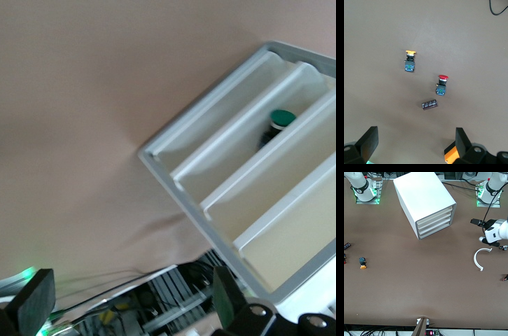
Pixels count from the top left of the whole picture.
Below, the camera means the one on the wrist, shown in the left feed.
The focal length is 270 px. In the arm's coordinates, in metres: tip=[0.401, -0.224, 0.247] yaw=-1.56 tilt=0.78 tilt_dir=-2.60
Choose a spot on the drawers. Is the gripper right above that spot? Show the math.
Drawers: pixel (262, 176)
Where the gripper would land: (50, 99)
Error right in the image ≈ 0.208 m
Error up in the image ≈ -0.080 m
Image right, in the arm's axes = (cos(yaw), sin(yaw)) = (cos(-1.56), sin(-1.56)) = (0.011, -1.000)
Image up, in the arm's axes = (-sin(yaw), cos(yaw)) = (1.000, 0.011)
Move = error right × image right + error up × image up = 0.208 × (0.011, -1.000) + (-0.080) × (1.000, 0.011) = (-0.078, -0.209) m
New position = tip + move = (0.401, -0.224) + (-0.078, -0.209) = (0.323, -0.433) m
Distance to move = √((-0.078)² + (-0.209)²) = 0.223 m
Lined up (within 0.02 m)? 0.223 ≥ 0.02, so no
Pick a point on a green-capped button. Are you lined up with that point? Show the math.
Green-capped button: pixel (282, 119)
Where the gripper would land: (50, 99)
Error right in the image ≈ 0.296 m
Error up in the image ≈ -0.055 m
Image right, in the arm's axes = (cos(yaw), sin(yaw)) = (cos(-1.56), sin(-1.56)) = (0.011, -1.000)
Image up, in the arm's axes = (-sin(yaw), cos(yaw)) = (1.000, 0.011)
Move = error right × image right + error up × image up = 0.296 × (0.011, -1.000) + (-0.055) × (1.000, 0.011) = (-0.052, -0.297) m
New position = tip + move = (0.401, -0.224) + (-0.052, -0.297) = (0.349, -0.521) m
Distance to move = √((-0.052)² + (-0.297)²) = 0.302 m
Lined up (within 0.02 m)? 0.302 ≥ 0.02, so no
